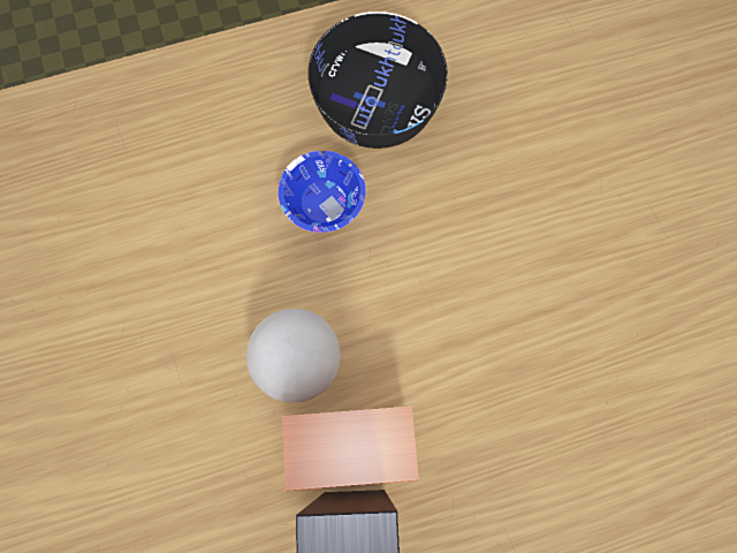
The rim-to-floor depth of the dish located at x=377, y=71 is 33 mm.
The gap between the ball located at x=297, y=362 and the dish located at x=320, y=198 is 64 mm.
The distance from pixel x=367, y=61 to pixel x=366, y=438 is 324 mm.
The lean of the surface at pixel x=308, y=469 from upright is 90 deg.
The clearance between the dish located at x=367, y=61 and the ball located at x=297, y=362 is 147 mm.
